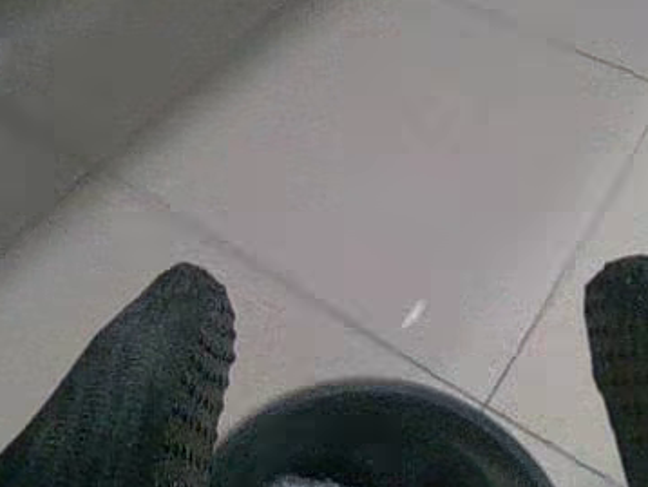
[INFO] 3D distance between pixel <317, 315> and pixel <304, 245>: 9 cm
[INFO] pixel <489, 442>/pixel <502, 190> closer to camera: Pixel <489, 442>
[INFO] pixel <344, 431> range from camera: 53 cm
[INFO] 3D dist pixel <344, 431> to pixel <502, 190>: 46 cm
